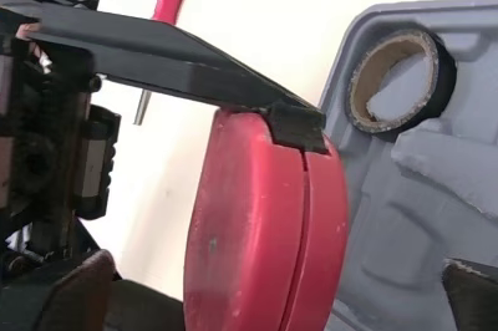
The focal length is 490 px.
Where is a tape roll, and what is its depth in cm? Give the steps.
Location: (406, 44)
Edges: (347, 104), (452, 58)
Span in the image = sqrt((452 - 347)^2 + (104 - 58)^2) = 115 px
Actual span ≈ 4.3 cm
Depth = focal length * actual span / span in the image = 490 * 4.3 / 115 = 18.3 cm
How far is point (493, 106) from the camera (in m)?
0.152
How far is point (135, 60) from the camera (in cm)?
10.6
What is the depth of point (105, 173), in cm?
15.4
